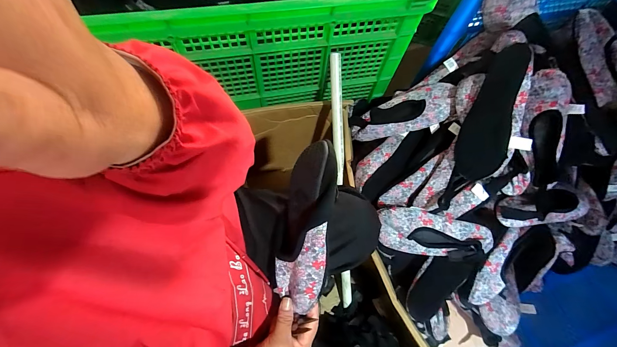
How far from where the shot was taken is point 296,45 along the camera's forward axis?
56.5 cm

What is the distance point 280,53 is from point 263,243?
39.3 cm

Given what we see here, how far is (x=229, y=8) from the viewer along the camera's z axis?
1.522 feet

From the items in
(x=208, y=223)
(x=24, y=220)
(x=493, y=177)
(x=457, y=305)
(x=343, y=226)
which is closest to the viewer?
(x=24, y=220)

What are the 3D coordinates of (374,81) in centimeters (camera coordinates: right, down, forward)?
(17.5, -24.5, 72.9)

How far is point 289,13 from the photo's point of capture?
1.600 feet

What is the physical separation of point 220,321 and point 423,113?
56.9 cm

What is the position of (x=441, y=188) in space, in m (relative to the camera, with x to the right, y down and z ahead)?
(0.287, 0.032, 0.590)

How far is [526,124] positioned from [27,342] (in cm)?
77.2

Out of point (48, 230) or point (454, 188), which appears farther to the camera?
point (454, 188)

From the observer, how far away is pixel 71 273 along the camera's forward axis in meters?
0.18

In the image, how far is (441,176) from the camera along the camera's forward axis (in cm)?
58.7

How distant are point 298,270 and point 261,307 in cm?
11.0

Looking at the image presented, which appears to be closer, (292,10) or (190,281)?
(190,281)

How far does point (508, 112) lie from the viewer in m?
0.52

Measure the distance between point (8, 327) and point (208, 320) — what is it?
0.529 feet

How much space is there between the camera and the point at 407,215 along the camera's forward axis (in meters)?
0.58

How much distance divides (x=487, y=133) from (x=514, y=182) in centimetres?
11.0

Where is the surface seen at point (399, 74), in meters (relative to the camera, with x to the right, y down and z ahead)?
(0.425, -0.464, 1.283)

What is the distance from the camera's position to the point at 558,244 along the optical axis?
1.959 ft

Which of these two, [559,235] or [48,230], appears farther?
[559,235]

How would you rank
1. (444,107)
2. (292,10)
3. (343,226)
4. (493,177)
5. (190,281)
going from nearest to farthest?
1. (190,281)
2. (343,226)
3. (292,10)
4. (493,177)
5. (444,107)

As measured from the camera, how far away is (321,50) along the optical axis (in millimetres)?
595
